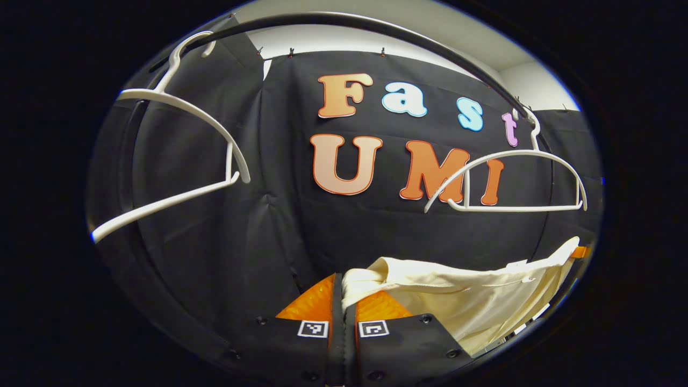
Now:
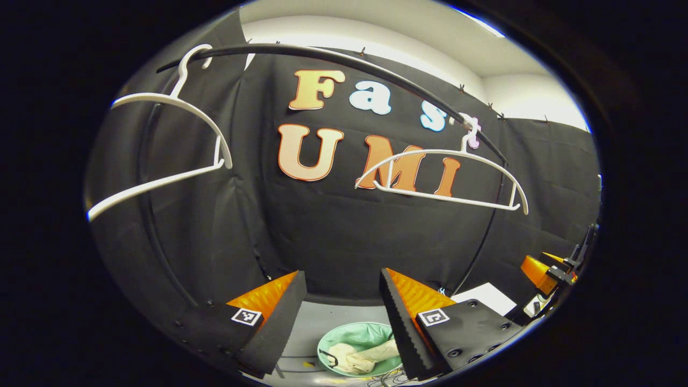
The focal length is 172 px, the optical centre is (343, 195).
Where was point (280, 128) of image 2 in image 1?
[312, 138]
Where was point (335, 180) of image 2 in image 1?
[377, 192]
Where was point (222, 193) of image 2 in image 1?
[255, 212]
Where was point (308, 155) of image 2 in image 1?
[345, 166]
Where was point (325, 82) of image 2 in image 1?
[352, 86]
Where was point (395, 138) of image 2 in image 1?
[437, 142]
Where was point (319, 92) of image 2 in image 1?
[348, 97]
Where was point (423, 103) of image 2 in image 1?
[458, 101]
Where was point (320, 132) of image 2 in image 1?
[356, 141]
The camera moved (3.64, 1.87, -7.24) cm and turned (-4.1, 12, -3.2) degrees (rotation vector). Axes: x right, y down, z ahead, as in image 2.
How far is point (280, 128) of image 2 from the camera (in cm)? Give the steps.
Same point in image 1: (312, 138)
Lens distortion: too large to triangulate
Estimated depth ≈ 78.0 cm
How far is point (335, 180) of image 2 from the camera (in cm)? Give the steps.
Same point in image 1: (377, 192)
Lens distortion: small
With the camera's turn undone = (377, 192) rotated by (4.1, -12, 3.2) degrees = (341, 181)
Shift in x = 341 - 335 = 6 px, too small to triangulate
Estimated depth ≈ 87.0 cm
